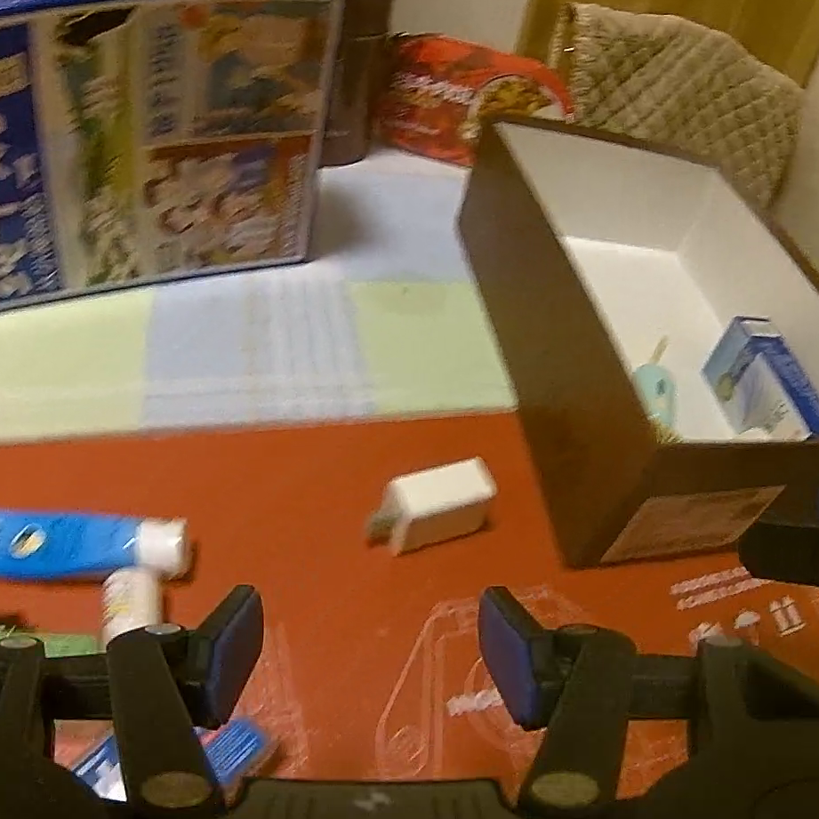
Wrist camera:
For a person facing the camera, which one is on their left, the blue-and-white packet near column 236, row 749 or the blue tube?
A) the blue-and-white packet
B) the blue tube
A
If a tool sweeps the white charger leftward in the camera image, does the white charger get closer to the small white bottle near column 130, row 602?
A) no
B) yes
B
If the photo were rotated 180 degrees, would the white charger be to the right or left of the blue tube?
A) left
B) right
A
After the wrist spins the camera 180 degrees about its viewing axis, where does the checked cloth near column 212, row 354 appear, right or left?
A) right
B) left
A
